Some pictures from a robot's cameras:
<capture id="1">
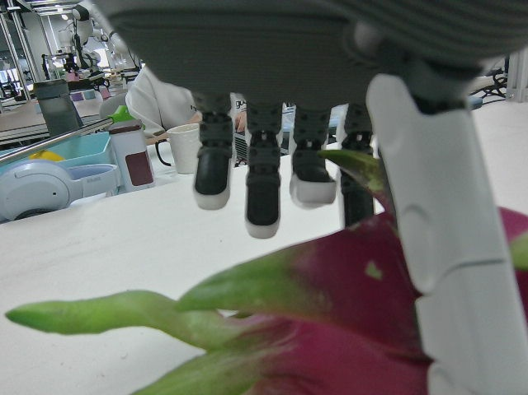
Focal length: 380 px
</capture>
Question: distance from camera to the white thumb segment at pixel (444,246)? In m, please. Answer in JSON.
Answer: {"value_m": 0.068}

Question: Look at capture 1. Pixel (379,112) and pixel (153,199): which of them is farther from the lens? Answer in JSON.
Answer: {"value": "pixel (153,199)"}

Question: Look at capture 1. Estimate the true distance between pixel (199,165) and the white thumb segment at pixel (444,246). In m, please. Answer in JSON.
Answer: {"value_m": 0.115}

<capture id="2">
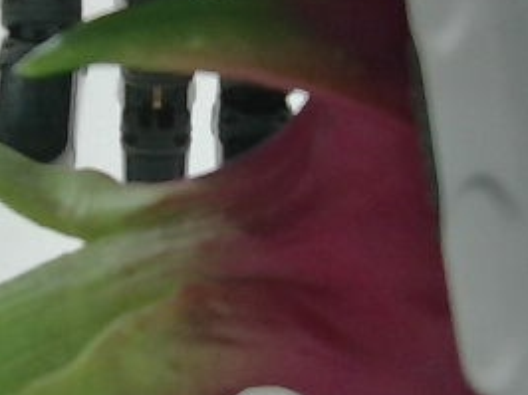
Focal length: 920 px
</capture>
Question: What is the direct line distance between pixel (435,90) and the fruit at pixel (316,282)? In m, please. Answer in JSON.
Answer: {"value_m": 0.042}

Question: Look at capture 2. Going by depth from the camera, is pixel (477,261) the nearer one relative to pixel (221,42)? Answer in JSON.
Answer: {"value": true}

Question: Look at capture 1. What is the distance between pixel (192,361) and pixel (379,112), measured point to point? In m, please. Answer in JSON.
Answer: {"value_m": 0.098}

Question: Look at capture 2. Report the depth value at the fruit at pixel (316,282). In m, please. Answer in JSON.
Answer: {"value_m": 0.115}

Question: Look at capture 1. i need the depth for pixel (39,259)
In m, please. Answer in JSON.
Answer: {"value_m": 0.364}

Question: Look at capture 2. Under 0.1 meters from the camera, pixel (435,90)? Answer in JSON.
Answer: {"value": true}

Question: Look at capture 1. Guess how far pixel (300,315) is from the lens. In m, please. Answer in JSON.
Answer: {"value_m": 0.107}

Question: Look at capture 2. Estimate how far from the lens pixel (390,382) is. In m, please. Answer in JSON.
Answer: {"value_m": 0.111}

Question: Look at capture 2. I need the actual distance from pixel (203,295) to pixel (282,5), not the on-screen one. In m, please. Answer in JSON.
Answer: {"value_m": 0.039}

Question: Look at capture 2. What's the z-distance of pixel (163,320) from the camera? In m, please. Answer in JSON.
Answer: {"value_m": 0.122}

